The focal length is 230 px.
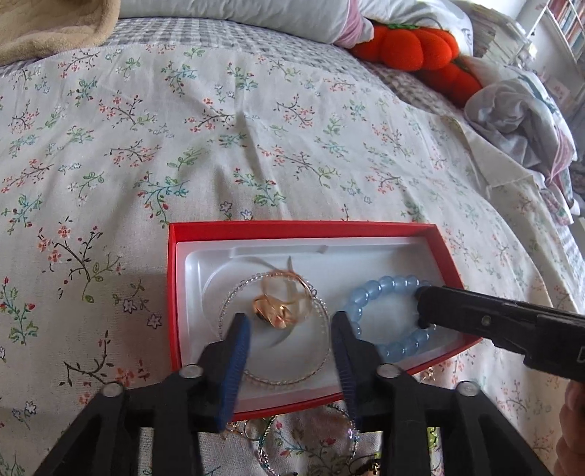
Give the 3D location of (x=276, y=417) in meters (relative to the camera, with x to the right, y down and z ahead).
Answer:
(-0.010, 0.102, 0.136)

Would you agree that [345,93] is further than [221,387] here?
Yes

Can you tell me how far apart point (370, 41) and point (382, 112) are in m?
0.389

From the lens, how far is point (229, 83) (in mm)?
288

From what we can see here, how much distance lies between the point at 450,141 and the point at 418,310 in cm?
43.4

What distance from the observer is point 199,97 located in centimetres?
27.1

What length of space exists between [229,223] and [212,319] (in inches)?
1.90

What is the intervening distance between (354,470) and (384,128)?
42.4 cm

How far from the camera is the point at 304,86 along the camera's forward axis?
32.7 centimetres

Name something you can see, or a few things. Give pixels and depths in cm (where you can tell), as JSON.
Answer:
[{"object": "gold ring", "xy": [278, 311]}, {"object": "orange plush", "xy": [420, 47], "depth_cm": 50.8}, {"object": "thin clear beaded bracelet", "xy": [321, 352]}, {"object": "light blue bead bracelet", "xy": [383, 289]}, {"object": "red box", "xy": [175, 293], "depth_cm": 11.2}]

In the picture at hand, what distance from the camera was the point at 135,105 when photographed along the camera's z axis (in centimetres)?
24.6

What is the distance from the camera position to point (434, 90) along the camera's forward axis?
0.604m

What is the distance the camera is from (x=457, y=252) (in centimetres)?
26.8

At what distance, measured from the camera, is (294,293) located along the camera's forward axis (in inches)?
5.56

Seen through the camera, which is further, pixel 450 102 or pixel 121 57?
pixel 450 102

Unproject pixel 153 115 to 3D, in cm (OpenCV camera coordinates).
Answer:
(-16.3, -15.2, 25.1)

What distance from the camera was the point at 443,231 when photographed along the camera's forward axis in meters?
0.278

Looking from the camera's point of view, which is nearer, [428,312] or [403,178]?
[428,312]
